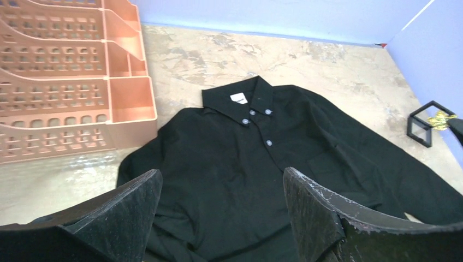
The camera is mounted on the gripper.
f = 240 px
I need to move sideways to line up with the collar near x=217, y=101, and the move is 2.8 centimeters left.
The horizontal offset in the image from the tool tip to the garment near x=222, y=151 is 1.6 centimeters left.
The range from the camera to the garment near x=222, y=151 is 44.4 centimeters.
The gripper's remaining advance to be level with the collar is 30.0 centimeters.
